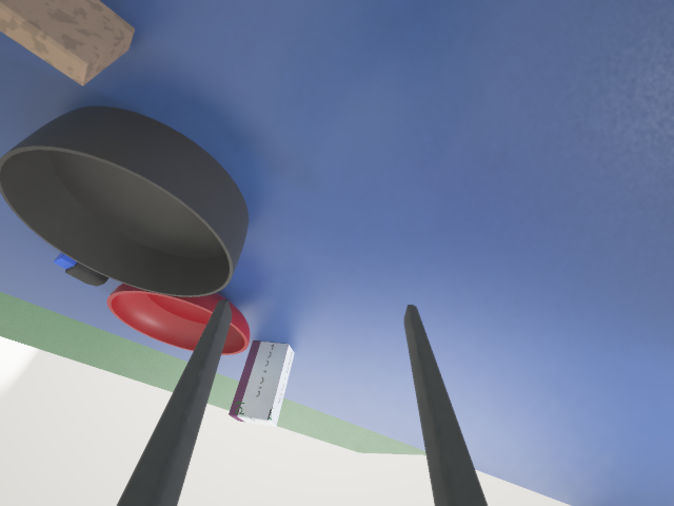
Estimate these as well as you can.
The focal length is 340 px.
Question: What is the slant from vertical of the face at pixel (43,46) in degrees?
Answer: 90

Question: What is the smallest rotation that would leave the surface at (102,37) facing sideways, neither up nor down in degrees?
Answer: 0

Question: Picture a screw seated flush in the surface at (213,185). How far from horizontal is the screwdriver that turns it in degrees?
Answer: 4

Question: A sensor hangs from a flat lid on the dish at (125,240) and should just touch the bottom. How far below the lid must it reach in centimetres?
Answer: 2.5

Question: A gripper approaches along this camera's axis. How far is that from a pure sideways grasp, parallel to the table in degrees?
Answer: 37

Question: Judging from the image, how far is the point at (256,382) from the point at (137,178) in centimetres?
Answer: 18.8

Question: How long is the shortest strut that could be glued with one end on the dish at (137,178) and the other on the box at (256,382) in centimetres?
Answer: 12.4

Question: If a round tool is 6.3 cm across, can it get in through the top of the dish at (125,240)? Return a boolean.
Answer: true

